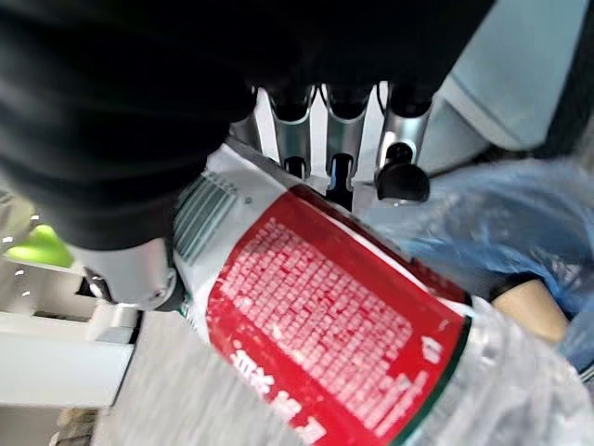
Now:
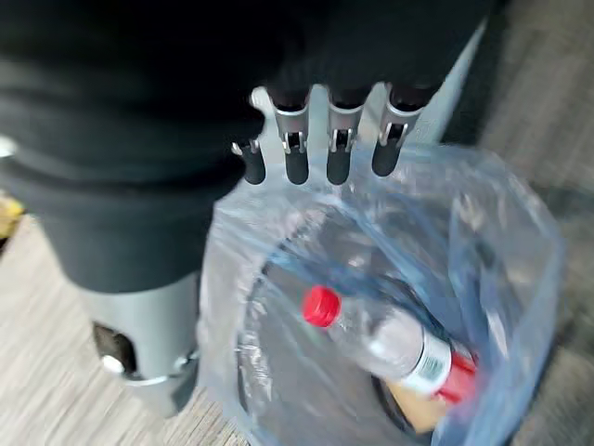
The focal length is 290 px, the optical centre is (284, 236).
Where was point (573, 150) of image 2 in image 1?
out of view
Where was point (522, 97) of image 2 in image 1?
out of view
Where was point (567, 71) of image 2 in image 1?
out of view
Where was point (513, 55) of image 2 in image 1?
out of view
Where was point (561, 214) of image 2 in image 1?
out of view
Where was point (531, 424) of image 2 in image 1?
out of view
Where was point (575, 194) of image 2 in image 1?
out of view
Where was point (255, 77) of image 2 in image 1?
on the gripper
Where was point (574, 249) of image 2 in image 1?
out of view
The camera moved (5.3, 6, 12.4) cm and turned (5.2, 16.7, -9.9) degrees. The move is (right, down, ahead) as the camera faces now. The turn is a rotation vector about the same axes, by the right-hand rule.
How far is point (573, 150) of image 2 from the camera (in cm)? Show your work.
In image 1: out of view, so can't triangulate
Estimated depth ≈ 35.4 cm
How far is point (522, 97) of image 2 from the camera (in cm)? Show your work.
In image 1: out of view, so can't triangulate
Estimated depth ≈ 41.9 cm
